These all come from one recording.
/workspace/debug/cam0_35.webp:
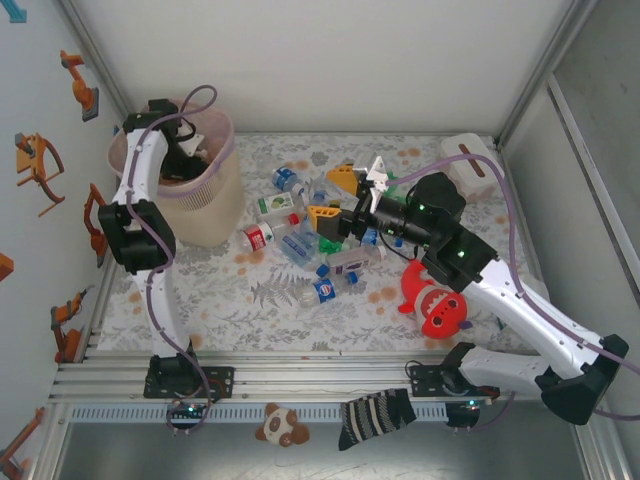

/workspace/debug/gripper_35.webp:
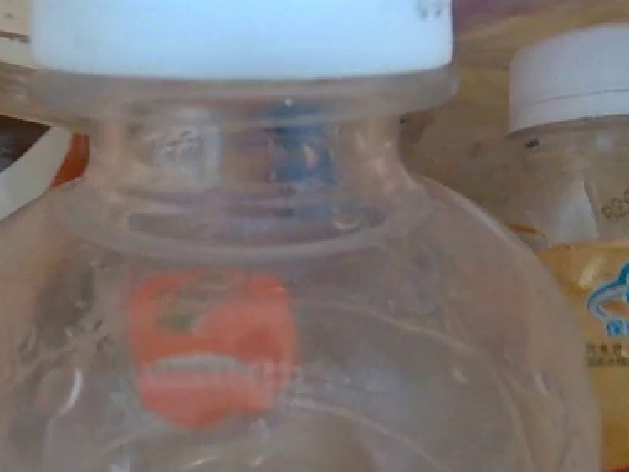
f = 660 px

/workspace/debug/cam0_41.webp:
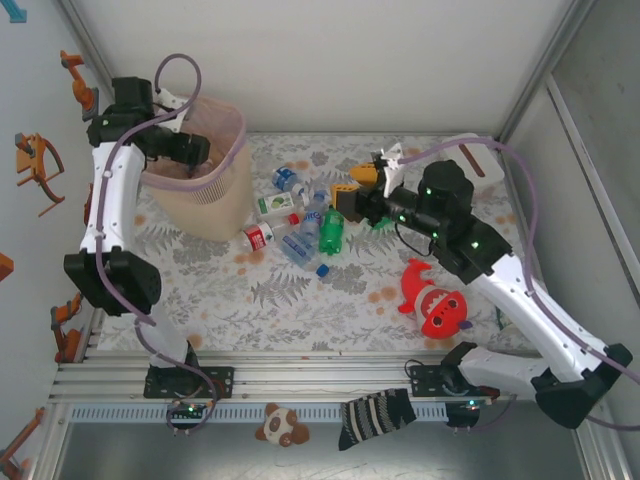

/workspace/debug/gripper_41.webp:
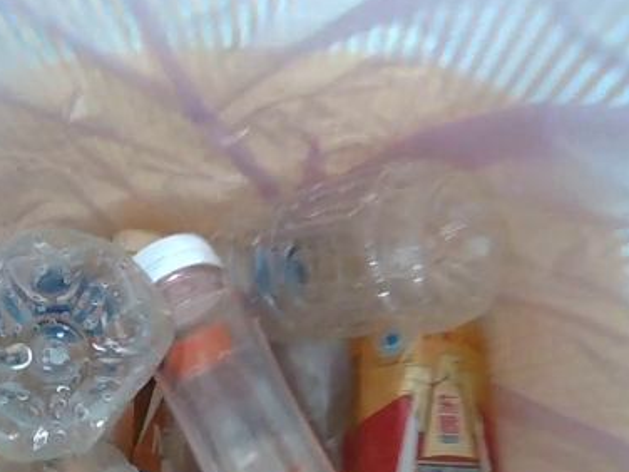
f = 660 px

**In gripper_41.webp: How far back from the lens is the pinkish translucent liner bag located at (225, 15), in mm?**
193

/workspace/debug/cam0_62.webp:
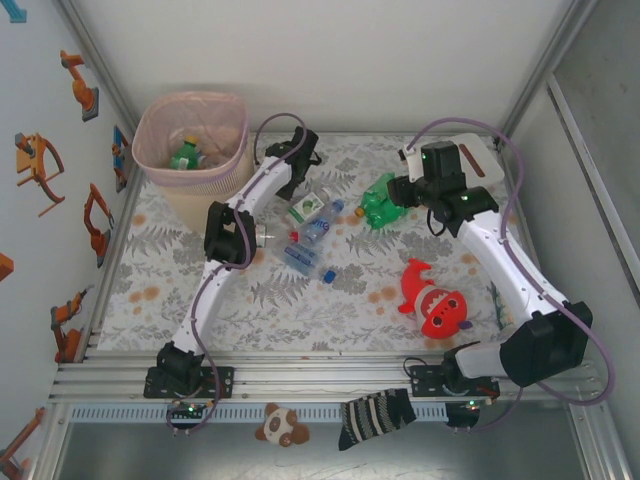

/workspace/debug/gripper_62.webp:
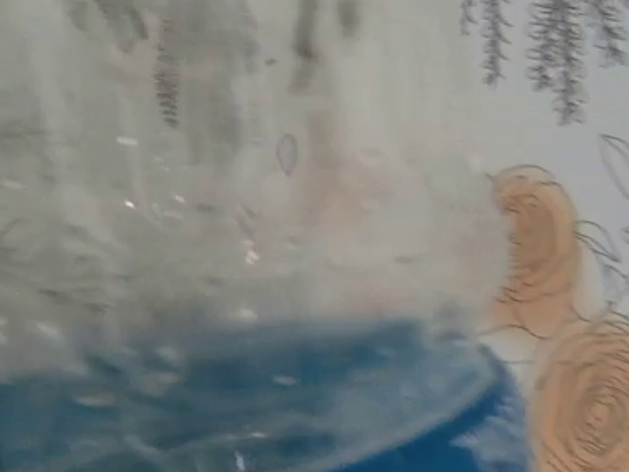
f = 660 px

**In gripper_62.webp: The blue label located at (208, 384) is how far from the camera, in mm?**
93

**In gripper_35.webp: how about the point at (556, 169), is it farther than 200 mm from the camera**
nope

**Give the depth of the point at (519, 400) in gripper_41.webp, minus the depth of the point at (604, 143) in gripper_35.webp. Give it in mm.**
130

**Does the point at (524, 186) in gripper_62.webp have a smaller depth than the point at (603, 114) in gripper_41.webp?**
yep

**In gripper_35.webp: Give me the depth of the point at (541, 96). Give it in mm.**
123

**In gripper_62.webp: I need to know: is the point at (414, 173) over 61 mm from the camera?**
yep

